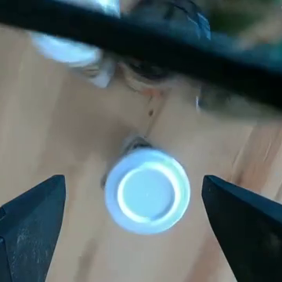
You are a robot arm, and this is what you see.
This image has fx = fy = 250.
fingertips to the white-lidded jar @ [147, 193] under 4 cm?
yes
